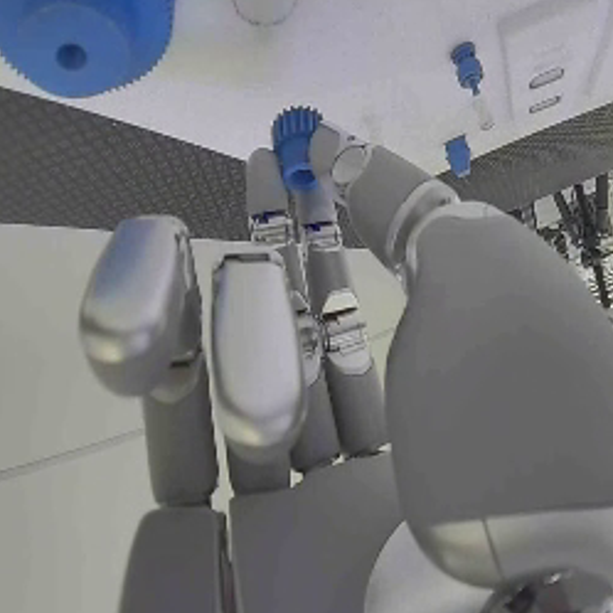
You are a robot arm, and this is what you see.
Ranking the surface at (116, 67) and the surface at (513, 87) by distance from the camera, which comes out farther? Format: JSON
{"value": "surface at (513, 87)"}
The surface at (222, 212) — depth? (Unit: cm) Format: JSON
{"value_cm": 29.9}
Depth check: is the surface at (528, 6) in front of the surface at (102, 208) from the camera's point of view? Format: JSON
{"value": true}
